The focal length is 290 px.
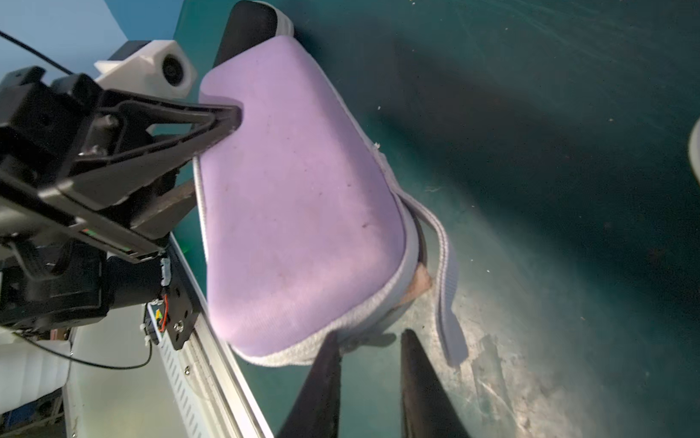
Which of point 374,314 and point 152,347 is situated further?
point 152,347

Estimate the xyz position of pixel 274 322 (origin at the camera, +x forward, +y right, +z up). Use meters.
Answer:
(0.109, -0.027, -0.034)

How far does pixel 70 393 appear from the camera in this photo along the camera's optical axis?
28.23 inches

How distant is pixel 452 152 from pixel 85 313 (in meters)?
0.423

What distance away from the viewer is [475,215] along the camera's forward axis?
17.6cm

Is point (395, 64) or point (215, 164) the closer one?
point (215, 164)

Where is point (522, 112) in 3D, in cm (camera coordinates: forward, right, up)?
(16.1, 10.2, 5.9)

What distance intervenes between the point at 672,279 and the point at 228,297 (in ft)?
0.624

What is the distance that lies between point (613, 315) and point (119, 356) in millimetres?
689

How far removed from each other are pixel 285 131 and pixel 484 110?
12.4cm

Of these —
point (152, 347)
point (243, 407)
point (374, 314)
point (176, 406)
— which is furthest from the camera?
point (152, 347)

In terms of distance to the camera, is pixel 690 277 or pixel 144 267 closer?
pixel 690 277

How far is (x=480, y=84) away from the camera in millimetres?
175

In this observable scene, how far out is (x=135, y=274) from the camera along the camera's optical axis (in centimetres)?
39.3

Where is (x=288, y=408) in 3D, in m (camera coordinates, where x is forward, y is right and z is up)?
(0.275, -0.054, -0.155)

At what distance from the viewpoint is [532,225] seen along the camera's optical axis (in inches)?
6.19

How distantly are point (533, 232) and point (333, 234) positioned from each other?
0.387ft

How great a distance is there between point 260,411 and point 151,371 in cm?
26.4

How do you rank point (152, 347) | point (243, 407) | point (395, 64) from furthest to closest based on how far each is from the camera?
point (152, 347) → point (243, 407) → point (395, 64)

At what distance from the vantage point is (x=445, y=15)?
0.191m

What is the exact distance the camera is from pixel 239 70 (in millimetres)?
165

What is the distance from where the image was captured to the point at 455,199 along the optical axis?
0.184 metres

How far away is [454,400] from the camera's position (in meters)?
0.183
